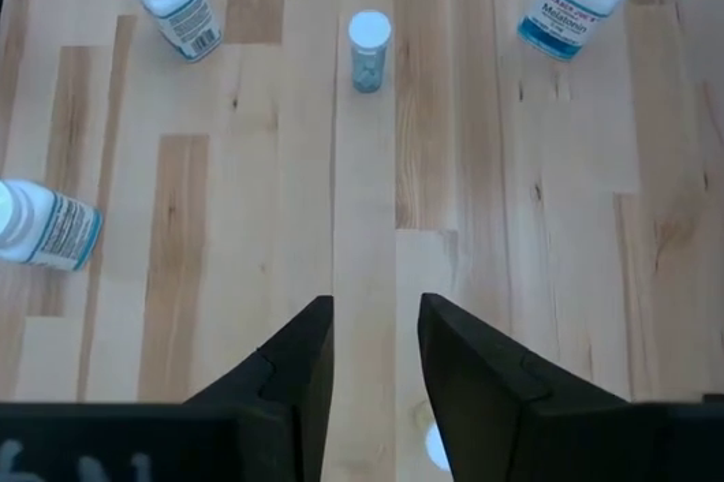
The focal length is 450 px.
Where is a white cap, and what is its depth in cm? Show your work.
Location: (368, 25)
Edge pixels: (349, 30), (391, 30)
Span in pixels = 391 − 349 = 42 px
True span ≈ 2.6 cm
Distance = focal length × true span / span in pixels = 450 × 2.6 / 42 = 27.9 cm
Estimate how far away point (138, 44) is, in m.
0.35
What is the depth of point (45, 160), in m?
0.34
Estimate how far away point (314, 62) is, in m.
0.34
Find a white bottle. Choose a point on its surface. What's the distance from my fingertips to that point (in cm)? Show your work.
Where the fingertips would meet: at (379, 315), depth ≈ 10.9 cm
White bottle: at (12, 217), depth ≈ 24.6 cm
Ahead = object depth − fingertip depth = 24.6 − 10.9 = 13.7 cm
Right of the fingertips ≈ -19.2 cm
Down from the fingertips ≈ -3.1 cm
Total distance = √(ahead² + right² + down²) = √(13.7² + (-19.2)² + (-3.1)²) = 23.8 cm
